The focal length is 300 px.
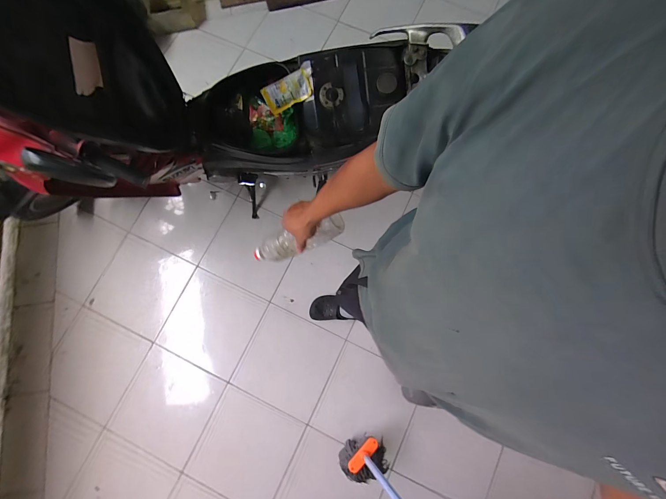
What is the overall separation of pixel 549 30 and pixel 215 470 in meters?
1.773

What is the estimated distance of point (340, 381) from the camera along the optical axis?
1.458 metres

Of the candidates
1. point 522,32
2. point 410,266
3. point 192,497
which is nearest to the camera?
point 522,32

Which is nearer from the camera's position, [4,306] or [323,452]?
[323,452]

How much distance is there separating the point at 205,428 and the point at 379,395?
2.709 feet

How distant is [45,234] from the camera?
5.216 feet

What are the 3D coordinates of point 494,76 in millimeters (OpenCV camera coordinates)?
(110, -118, 204)

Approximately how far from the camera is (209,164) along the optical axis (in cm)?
122.1

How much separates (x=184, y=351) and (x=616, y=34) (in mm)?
1705

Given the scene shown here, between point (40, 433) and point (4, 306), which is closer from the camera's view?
point (40, 433)

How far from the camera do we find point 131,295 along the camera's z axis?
4.945 feet

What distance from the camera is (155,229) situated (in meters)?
1.802

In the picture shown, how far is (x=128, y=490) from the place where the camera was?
53.64 inches

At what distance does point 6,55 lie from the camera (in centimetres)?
45.4

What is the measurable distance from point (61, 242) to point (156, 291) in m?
0.608

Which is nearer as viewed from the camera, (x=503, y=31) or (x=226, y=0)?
(x=503, y=31)

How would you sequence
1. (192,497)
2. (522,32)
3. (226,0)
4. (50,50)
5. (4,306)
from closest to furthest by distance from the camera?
(522,32) < (50,50) < (192,497) < (4,306) < (226,0)

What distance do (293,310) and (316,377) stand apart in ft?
1.128

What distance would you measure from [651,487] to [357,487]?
152.5 cm

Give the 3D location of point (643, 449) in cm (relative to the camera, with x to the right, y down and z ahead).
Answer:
(18.9, 12.2, 18.3)

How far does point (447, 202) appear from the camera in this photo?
0.809 feet

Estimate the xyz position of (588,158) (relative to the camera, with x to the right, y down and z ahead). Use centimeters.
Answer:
(14.4, -5.1, 17.0)

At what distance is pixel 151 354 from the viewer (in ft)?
4.815
